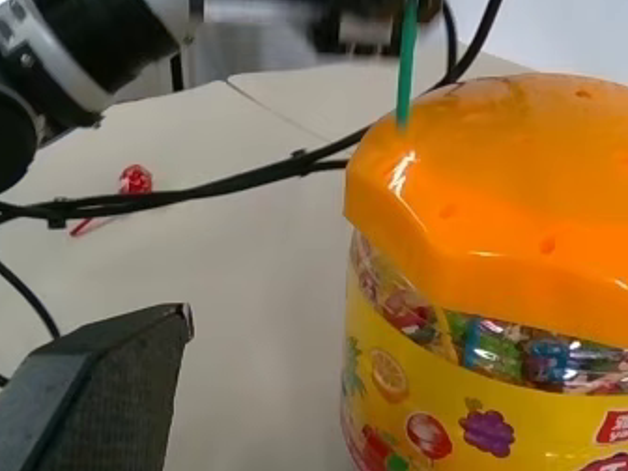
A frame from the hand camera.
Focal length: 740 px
Out of the spot at pixel x=156, y=415 and the holed orange lid @ x=559, y=191, closest to the camera is the spot at pixel x=156, y=415.
Along the camera's viewing axis, the spot at pixel x=507, y=359 is 205 mm out.
The estimated depth of the spot at pixel x=443, y=225 from the camera is 204 mm.
